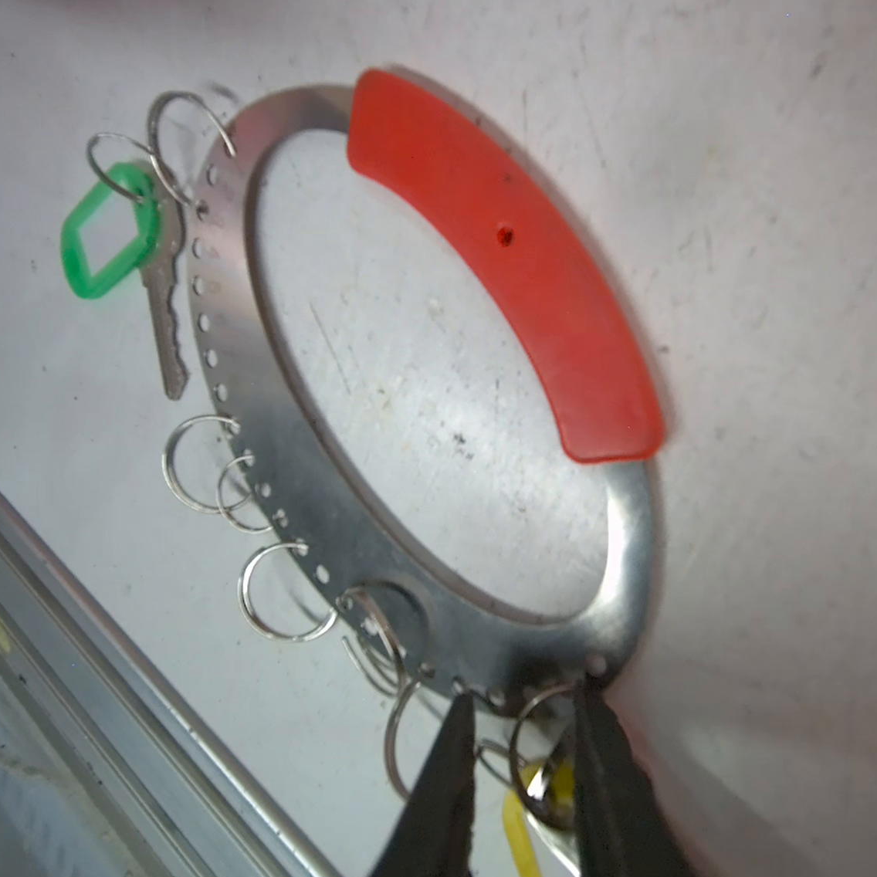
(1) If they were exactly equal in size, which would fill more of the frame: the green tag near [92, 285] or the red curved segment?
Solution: The red curved segment
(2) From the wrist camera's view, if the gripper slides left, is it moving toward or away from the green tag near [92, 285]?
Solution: Toward
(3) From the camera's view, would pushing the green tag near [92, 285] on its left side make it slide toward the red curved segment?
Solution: Yes
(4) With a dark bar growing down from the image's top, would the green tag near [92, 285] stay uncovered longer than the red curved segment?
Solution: Yes
